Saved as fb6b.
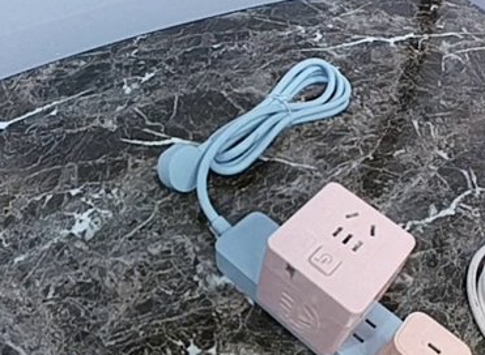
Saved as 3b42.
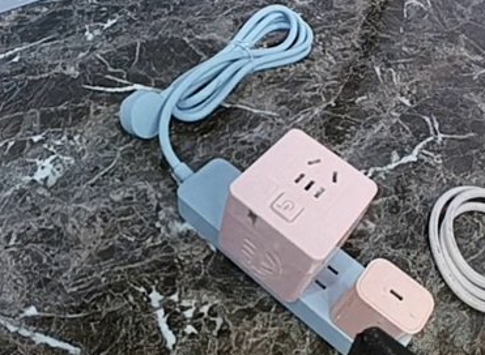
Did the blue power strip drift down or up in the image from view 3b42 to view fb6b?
down

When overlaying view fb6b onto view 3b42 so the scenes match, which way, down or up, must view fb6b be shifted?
up

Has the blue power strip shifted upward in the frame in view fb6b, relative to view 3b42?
no

